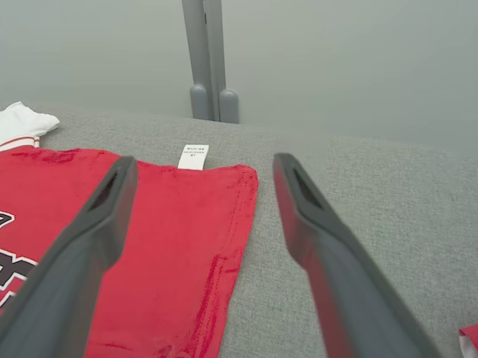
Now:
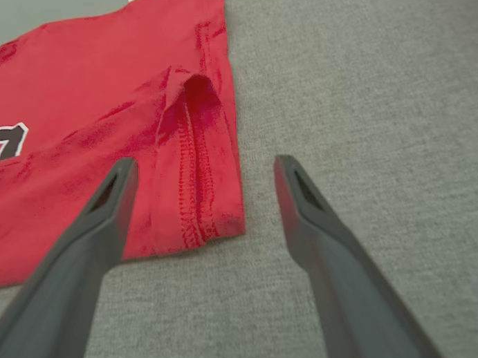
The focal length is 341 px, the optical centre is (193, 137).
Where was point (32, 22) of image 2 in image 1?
[103, 69]
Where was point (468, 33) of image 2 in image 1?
out of view
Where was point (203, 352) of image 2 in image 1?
out of view
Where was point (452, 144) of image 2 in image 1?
out of view
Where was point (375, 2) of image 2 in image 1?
hidden
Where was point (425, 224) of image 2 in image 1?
out of view
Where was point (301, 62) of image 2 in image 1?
[283, 349]
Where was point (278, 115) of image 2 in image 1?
out of view
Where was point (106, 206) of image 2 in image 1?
on the gripper
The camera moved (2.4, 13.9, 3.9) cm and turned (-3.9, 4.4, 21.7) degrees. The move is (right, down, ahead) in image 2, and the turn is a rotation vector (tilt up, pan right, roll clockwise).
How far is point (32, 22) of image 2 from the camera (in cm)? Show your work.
Match in image 1: (103, 69)
Lens distortion: small
With the camera's turn undone = (103, 69) rotated by (3.9, -4.4, -21.7) degrees = (49, 88)
Parallax in y = 88 - 22 = 66 px
Pixels from centre = 88 - 137 = -49 px
Depth = (focal length * move down - pixels from centre * move ahead) / parallax = (341 * 13.9 - (-49) * 3.9) / 66 = (4739.9 - (-191.1)) / 66 = 4931 / 66 = 74.7 cm
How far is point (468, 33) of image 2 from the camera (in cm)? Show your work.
Match in image 1: out of view, so can't triangulate
Depth by eye: about 17.0 cm
